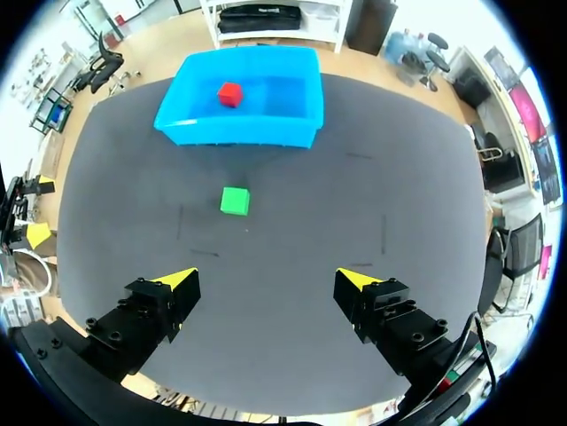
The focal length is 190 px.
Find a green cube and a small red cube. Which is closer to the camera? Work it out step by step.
Green cube: pixel (235, 201), depth ≈ 22.7 cm
Small red cube: pixel (231, 95), depth ≈ 25.1 cm
Depths: 22.7 < 25.1
Closer: green cube
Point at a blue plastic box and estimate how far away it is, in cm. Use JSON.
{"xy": [280, 108], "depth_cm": 27.6}
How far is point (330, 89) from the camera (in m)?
0.28
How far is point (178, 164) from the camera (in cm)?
27.1
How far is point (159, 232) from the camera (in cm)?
25.3
